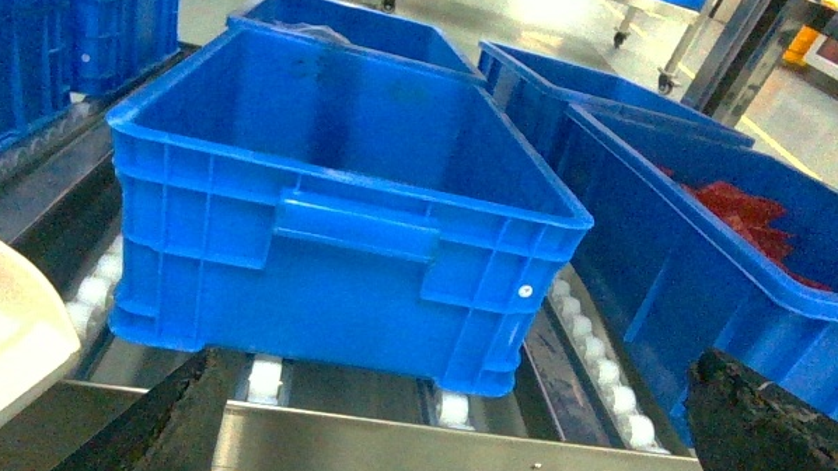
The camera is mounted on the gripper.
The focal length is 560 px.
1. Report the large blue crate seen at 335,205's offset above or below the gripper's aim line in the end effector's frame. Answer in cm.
Move 8.1 centimetres down.
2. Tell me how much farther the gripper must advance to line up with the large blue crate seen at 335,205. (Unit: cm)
Roughly 23.1 centimetres.
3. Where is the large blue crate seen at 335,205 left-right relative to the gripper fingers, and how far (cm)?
About 5.2 centimetres left, I think.
